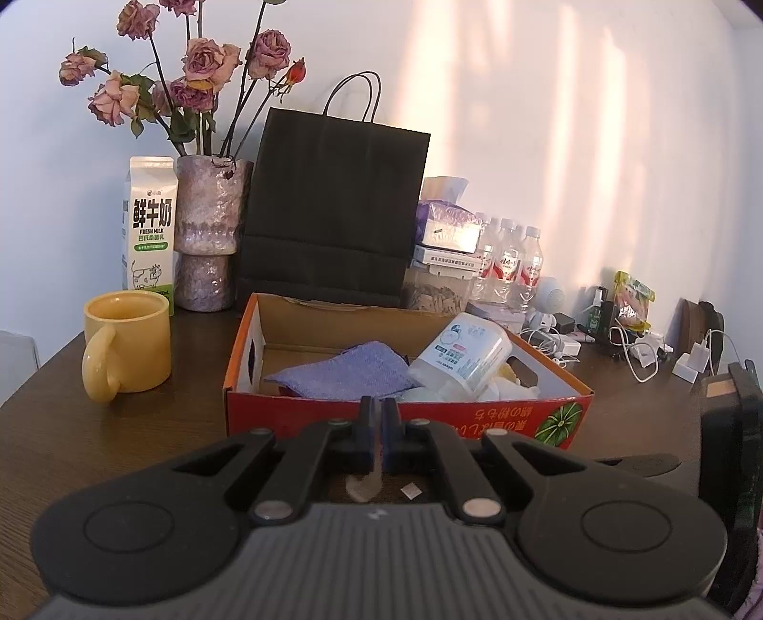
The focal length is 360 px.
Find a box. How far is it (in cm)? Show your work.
Pixel: (438, 283)
Opposite edges: (404, 275), (472, 287)
Span in pixels = sqrt((472 - 404)^2 + (287 - 275)^2) = 69 px
True span ≈ 11.8 cm
Depth = focal length * true span / span in pixels = 360 * 11.8 / 69 = 61.6 cm
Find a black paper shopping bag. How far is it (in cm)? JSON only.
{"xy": [329, 227], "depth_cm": 52.1}
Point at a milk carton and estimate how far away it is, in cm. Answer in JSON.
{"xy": [149, 203], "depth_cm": 39.5}
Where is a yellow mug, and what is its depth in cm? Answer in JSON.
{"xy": [128, 356], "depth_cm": 26.8}
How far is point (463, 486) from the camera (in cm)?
6.5
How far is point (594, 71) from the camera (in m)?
0.62
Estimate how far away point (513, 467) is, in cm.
7.1
